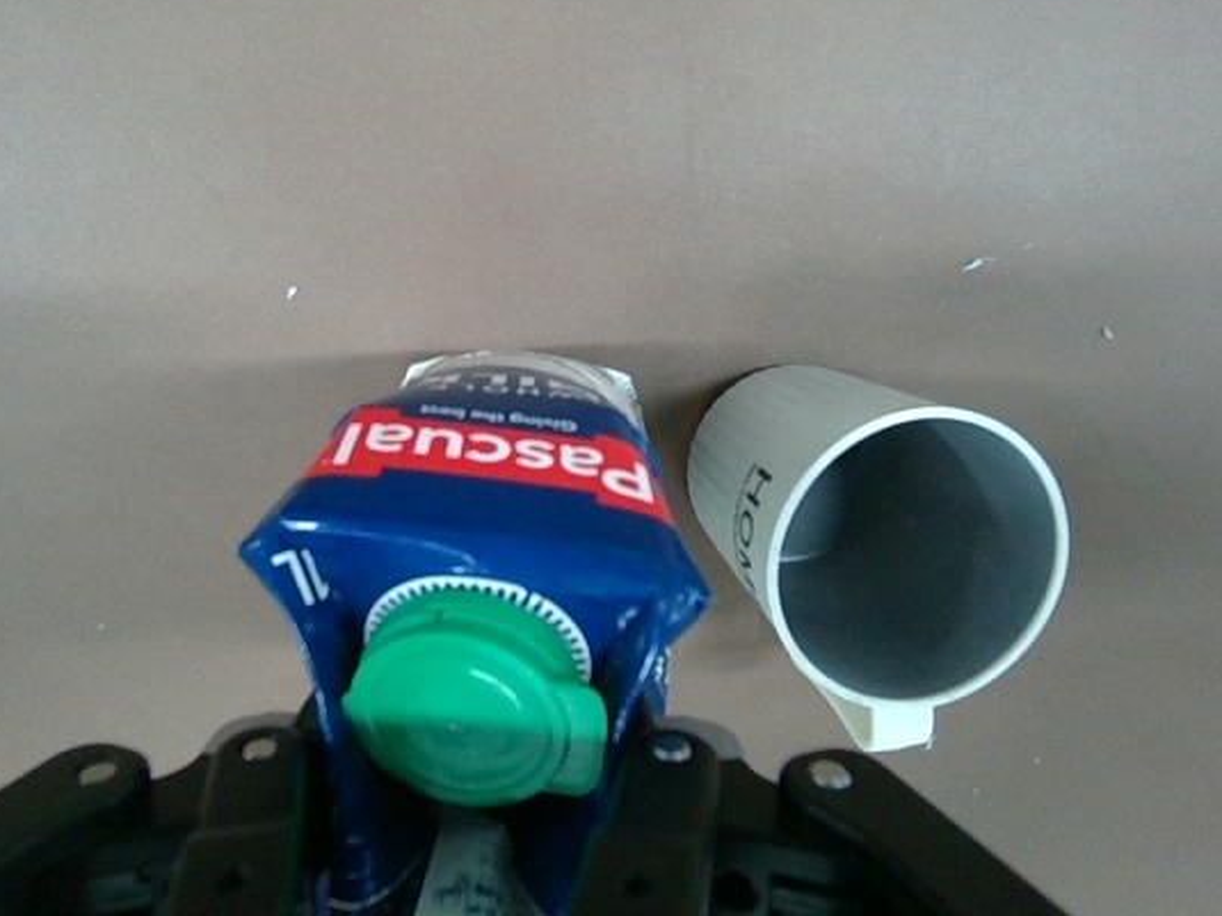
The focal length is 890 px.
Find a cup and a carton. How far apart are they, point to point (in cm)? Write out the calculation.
Cup: pixel (910, 549), depth ≈ 29.0 cm
Carton: pixel (480, 531), depth ≈ 11.7 cm
Difference in the image plane ≈ 13.4 cm
Depth difference = 29.0 - 11.7 = 17.3 cm
Total distance = √(difference in the image plane² + depth difference²) = √(13.4² + 17.3²) = 21.9 cm
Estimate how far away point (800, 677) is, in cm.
33.6
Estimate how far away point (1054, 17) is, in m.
0.303
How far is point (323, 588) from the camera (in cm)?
11.8
